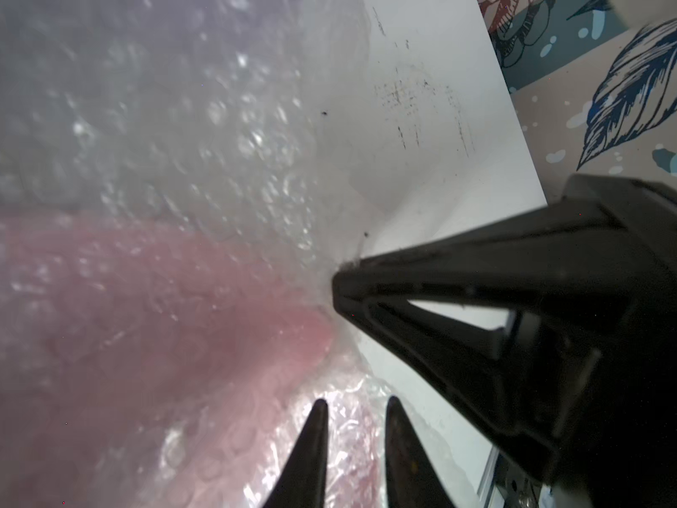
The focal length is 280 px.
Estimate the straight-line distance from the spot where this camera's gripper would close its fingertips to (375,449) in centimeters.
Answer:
10.0

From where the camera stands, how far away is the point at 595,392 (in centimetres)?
5.7

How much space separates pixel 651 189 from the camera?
84 millimetres

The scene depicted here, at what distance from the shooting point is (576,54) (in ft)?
1.145

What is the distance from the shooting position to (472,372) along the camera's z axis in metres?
0.091

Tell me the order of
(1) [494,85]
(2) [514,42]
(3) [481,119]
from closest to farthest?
(3) [481,119] < (1) [494,85] < (2) [514,42]

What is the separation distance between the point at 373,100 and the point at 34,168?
0.184 m

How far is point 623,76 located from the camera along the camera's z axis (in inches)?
12.96

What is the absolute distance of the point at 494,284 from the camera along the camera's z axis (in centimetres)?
6.5

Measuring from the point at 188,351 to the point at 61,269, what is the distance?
51 millimetres

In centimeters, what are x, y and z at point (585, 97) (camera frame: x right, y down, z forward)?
(33.8, -20.0, 36.4)

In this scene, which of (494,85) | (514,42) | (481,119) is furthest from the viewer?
(514,42)

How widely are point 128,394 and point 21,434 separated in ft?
0.087

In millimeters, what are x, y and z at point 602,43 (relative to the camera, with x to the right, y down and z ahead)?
(328, -244, 327)

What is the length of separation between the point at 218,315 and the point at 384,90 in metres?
0.189

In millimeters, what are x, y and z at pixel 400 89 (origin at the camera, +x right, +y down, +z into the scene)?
(51, -126, 228)

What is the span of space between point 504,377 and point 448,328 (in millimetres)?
22

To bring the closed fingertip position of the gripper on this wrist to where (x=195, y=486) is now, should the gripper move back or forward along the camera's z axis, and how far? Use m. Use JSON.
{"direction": "forward", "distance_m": 0.025}

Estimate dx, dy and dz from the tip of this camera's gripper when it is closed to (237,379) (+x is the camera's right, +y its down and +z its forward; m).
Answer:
(-0.052, 0.005, 0.038)

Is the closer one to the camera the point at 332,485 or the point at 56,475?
the point at 56,475

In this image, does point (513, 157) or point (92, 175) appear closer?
point (92, 175)

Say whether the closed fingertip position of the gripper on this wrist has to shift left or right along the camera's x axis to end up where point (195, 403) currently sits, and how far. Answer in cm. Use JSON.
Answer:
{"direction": "left", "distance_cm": 6.5}

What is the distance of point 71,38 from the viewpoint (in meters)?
0.110

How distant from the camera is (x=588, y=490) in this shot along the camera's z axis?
0.064m

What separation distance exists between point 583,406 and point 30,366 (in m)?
0.157

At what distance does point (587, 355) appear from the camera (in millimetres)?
58

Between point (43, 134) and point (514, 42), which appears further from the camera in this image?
point (514, 42)
